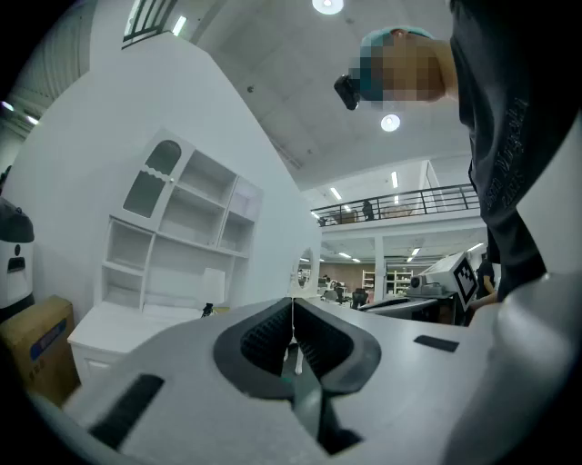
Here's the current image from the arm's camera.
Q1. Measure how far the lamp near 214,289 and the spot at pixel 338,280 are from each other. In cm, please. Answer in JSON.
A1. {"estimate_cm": 666}

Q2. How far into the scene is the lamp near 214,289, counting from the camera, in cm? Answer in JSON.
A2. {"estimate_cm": 63}

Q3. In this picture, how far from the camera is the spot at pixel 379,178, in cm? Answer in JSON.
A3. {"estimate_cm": 454}

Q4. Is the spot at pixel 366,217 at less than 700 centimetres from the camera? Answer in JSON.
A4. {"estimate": true}

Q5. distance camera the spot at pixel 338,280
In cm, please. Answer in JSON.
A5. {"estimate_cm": 631}

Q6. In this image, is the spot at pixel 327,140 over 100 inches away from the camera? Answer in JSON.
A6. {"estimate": true}

